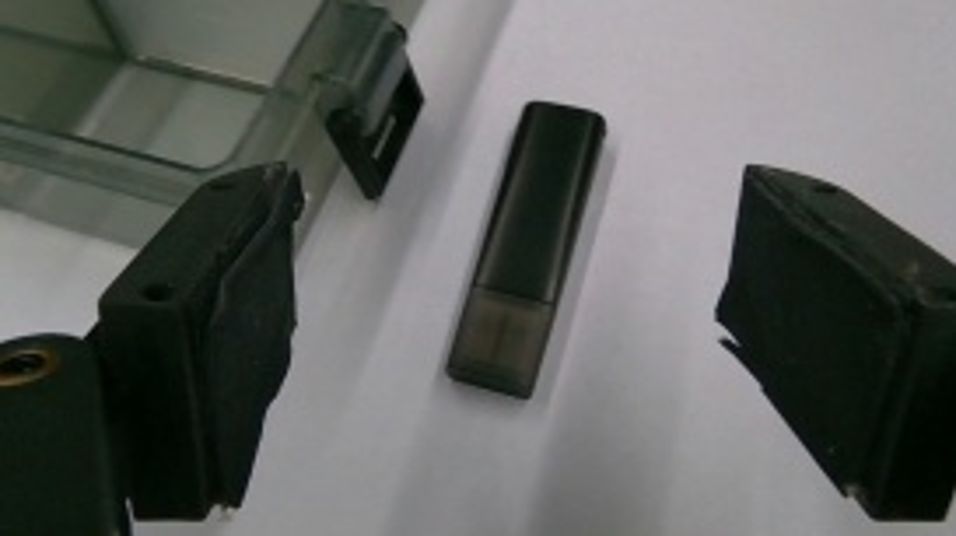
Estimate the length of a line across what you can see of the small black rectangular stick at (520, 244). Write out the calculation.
Physical span: about 1.7 cm
Opposite edges: (486, 235), (570, 259)
Span in pixels = sqrt((570 - 486)^2 + (259 - 235)^2) = 87 px
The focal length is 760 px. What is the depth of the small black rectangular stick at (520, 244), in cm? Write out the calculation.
Distance from the camera = focal length * physical span / span in pixels = 760 * 1.7 / 87 = 14.9 cm
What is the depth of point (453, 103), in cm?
17.5
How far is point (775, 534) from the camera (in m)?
0.123
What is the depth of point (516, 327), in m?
0.136
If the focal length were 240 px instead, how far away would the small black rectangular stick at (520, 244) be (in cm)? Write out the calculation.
Distance from the camera = focal length * physical span / span in pixels = 240 * 1.7 / 87 = 4.7 cm
